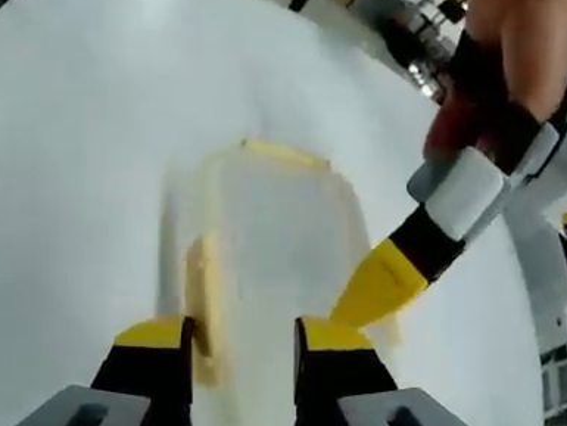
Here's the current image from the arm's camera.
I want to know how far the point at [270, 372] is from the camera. The point at [270, 372] is at a depth of 0.184 meters.
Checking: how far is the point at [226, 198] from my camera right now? The point at [226, 198] is at a depth of 0.227 meters.
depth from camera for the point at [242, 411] The point at [242, 411] appears at a camera distance of 0.161 meters.
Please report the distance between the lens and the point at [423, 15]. The estimated depth of the point at [423, 15] from the camera is 4.028 meters.
